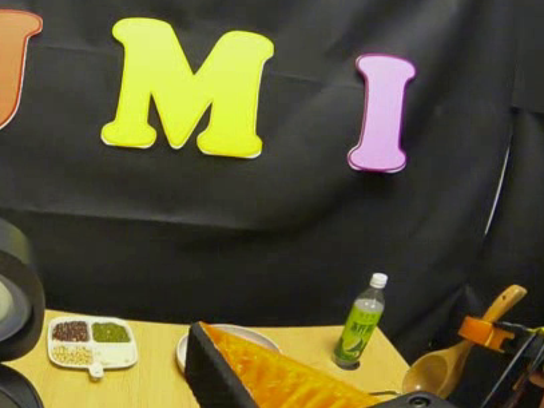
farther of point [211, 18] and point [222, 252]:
Point [222, 252].
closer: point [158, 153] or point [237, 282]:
Point [158, 153].
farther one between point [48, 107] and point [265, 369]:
Point [48, 107].
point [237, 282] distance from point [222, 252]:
0.101 m.
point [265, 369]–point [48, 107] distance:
0.765 m.
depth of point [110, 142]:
0.779 m.
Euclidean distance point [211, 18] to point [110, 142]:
0.354 m.
